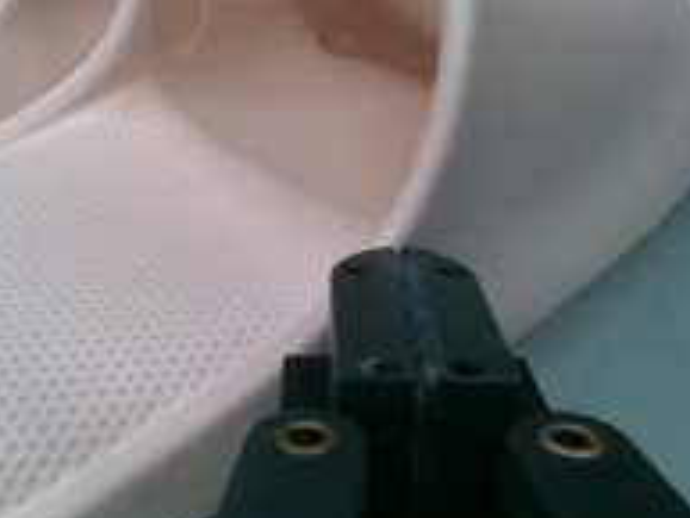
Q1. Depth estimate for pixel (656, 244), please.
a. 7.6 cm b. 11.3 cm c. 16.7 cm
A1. c

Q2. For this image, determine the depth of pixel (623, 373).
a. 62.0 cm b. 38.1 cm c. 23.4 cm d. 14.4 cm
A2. d

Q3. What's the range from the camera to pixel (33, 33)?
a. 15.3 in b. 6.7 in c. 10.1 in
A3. b

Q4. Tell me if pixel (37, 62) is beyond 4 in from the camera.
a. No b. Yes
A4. b

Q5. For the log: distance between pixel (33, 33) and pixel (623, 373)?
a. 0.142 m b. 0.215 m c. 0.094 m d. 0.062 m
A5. a

